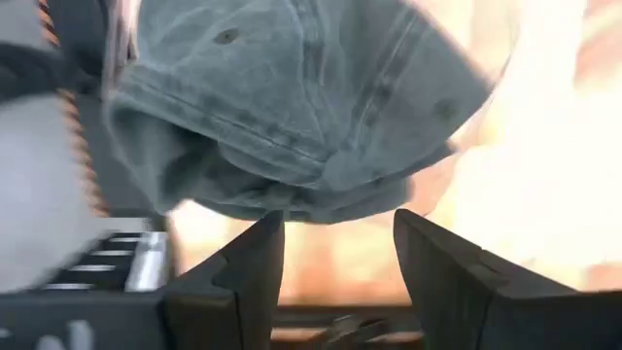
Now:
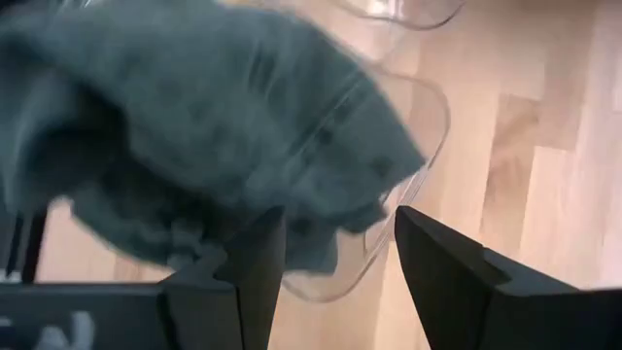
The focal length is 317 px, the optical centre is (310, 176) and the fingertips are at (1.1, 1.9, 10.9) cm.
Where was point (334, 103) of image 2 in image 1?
[387, 56]
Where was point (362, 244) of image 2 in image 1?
[436, 169]
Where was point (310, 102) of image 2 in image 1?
[361, 59]
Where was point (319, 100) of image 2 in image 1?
[370, 55]
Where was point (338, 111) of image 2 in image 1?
[393, 63]
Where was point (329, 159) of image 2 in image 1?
[392, 116]
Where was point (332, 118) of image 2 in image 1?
[388, 73]
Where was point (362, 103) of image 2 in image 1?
[416, 48]
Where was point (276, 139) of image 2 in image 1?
[339, 116]
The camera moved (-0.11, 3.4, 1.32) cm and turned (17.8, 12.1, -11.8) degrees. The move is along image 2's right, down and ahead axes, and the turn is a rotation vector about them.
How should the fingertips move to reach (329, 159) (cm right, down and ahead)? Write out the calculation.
In image 1: (392, 116)
Lens distortion: small
With the camera's turn undone = (392, 116) rotated by (-17.8, -12.1, 11.8) degrees = (323, 226)
Parallax in y = 226 − 159 = 67 px
Pixels from centre = 226 − 176 = 50 px
Depth = (focal length × move down − pixels from centre × move ahead) ÷ parallax = (317 × 3.4 − 50 × 1.32) ÷ 67 = (1077.8 − 66) ÷ 67 = 1011.8 ÷ 67 = 15.1 cm
Right of the camera = (x − centre x) × depth ÷ focal length = (329 − 310) × 15.1 ÷ 317 = 0.9 cm
Down from the camera = (y − centre y) × depth ÷ focal length = (159 − 176) × 15.1 ÷ 317 = -0.8 cm
Offset = (right, down, depth) − fingertips = (0.9, -0.8, 15.1) − (1.1, 1.9, 10.9) = (-0.2, -2.7, 4.2) cm
Between the fingers? no
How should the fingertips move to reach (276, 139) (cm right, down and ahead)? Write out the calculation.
In image 1: (339, 116)
Lens distortion: small
With the camera's turn undone = (339, 116) rotated by (-17.8, -12.1, 11.8) degrees = (273, 215)
Parallax in y = 215 − 139 = 76 px
Pixels from centre = 215 − 176 = 39 px
Depth = (focal length × move down − pixels from centre × move ahead) ÷ parallax = (317 × 3.4 − 39 × 1.32) ÷ 76 = (1077.8 − 51.48) ÷ 76 = 1026.32 ÷ 76 = 13.5 cm
Right of the camera = (x − centre x) × depth ÷ focal length = (276 − 310) × 13.5 ÷ 317 = -1.4 cm
Down from the camera = (y − centre y) × depth ÷ focal length = (139 − 176) × 13.5 ÷ 317 = -1.6 cm
Offset = (right, down, depth) − fingertips = (-1.4, -1.6, 13.5) − (1.1, 1.9, 10.9) = (-2.5, -3.5, 2.6) cm
Between the fingers? no
